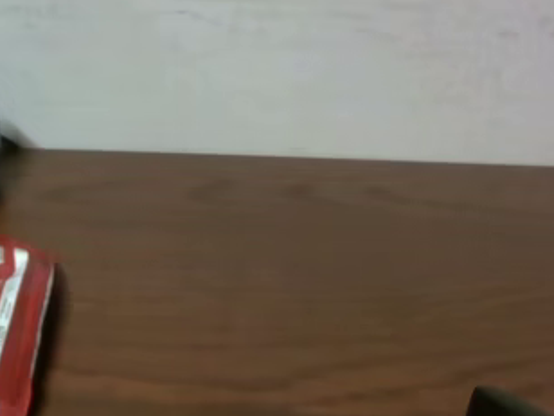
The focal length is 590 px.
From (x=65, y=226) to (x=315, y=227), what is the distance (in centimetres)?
20.8

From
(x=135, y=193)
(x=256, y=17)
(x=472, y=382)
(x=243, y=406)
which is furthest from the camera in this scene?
(x=256, y=17)

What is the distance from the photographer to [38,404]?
294mm

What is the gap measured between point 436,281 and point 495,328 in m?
0.055

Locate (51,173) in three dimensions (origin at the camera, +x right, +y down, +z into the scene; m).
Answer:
(-0.218, -0.034, 0.539)

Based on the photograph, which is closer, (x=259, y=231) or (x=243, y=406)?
(x=243, y=406)

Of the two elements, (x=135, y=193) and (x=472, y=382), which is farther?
(x=135, y=193)

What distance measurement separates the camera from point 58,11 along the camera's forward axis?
0.524m

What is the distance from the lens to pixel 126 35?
1.784 ft

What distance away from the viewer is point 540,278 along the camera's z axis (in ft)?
1.564

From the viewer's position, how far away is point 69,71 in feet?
1.807

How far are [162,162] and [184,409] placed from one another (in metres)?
0.325

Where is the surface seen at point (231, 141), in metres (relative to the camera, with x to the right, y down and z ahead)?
(-0.050, -0.068, 0.610)

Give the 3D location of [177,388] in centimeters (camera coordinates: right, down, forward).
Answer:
(-5.6, 10.1, 32.1)

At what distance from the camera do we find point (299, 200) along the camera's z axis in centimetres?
54.5

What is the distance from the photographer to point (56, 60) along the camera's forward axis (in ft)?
1.786

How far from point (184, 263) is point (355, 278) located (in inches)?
4.93

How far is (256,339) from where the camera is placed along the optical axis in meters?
0.367

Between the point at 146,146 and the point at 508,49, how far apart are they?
0.355 meters

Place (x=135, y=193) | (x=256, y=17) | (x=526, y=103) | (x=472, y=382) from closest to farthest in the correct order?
1. (x=472, y=382)
2. (x=135, y=193)
3. (x=256, y=17)
4. (x=526, y=103)

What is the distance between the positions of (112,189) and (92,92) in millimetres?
112

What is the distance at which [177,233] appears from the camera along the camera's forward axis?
1.537 feet
